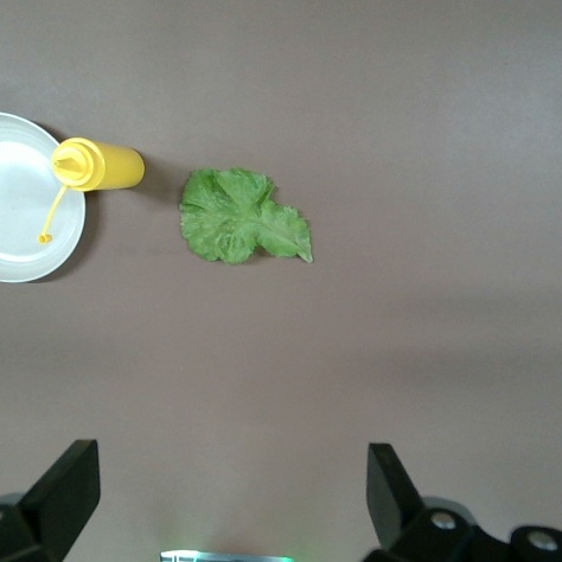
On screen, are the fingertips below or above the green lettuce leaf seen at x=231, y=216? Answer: below
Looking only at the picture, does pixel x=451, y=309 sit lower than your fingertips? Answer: no
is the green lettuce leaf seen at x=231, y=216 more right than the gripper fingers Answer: no
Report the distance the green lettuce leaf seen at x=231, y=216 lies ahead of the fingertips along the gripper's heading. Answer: 15.6in
